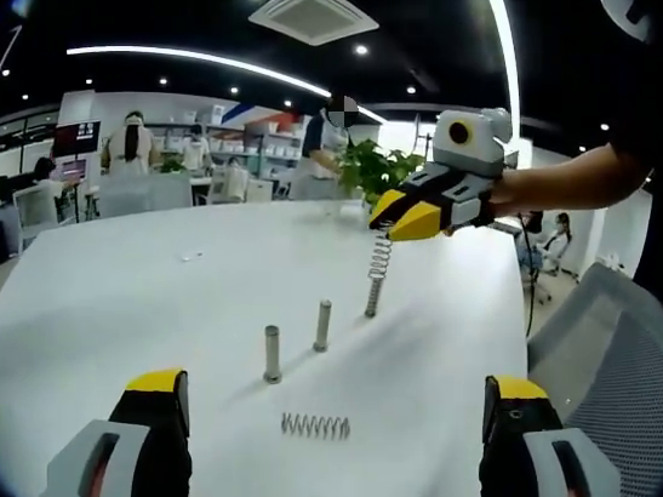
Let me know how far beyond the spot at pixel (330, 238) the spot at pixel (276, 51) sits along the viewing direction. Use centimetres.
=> Just about 241.8 centimetres.
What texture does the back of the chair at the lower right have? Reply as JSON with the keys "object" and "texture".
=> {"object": "chair back", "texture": "mesh"}
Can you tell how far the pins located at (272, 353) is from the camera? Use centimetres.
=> It's about 19.8 centimetres away.
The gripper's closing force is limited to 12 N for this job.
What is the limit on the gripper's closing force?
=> The closing force is limited to 12 N.
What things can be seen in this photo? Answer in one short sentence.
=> There are metal pins, coil springs, a white table, grippers with yellow tips, a green plant, chairs, shelves and several people.
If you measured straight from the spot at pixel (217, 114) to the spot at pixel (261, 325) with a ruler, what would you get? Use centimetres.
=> It's about 531.5 centimetres.
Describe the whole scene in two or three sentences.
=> A white table in a busy indoor workspace holds some upright metal pins and coil springs. A person's arm reaches in from the right with a gripper that has yellow tips, held above one of the pins. People, chairs, shelves and a green plant are in the background under a dark ceiling with bright strip lights.
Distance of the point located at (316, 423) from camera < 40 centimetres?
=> yes
